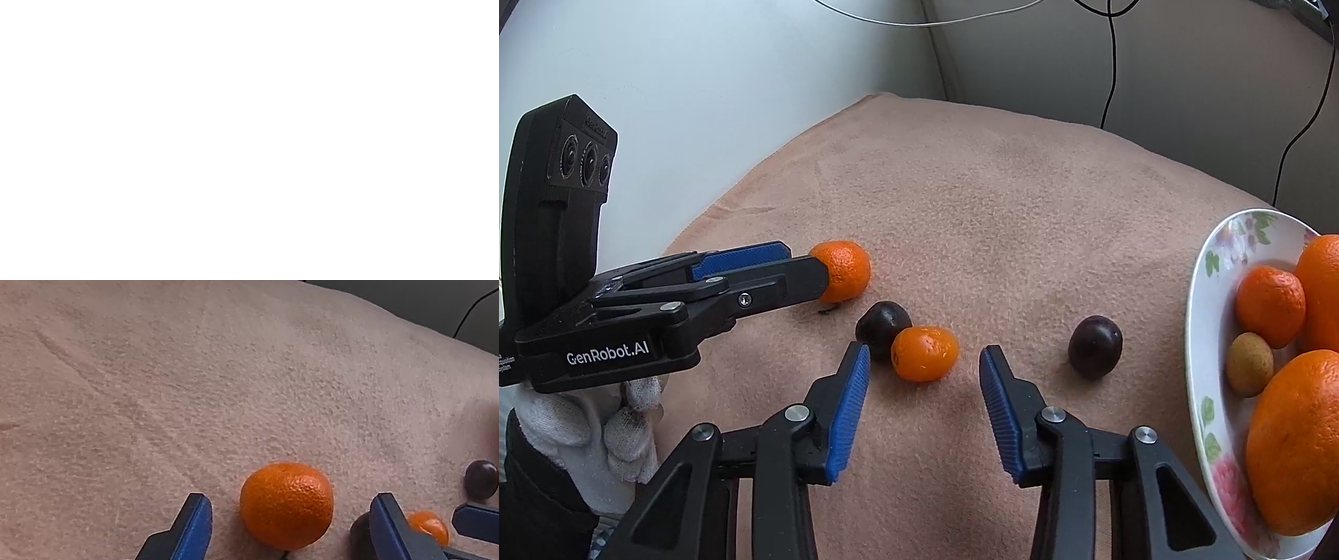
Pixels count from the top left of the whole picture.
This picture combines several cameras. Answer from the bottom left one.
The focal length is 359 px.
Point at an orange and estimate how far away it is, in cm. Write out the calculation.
Pixel: (287, 506)
Edge pixels: (251, 537), (322, 473)
Apparent size = sqrt((322 - 251)**2 + (537 - 473)**2) = 96 px
True size ~ 3.7 cm
Distance from the camera = focal length * true size / apparent size = 359 * 3.7 / 96 = 13.8 cm
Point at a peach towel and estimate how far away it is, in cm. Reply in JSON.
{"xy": [124, 383], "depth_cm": 16.9}
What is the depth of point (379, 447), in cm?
20.4
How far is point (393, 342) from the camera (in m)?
0.28
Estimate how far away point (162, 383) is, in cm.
17.7
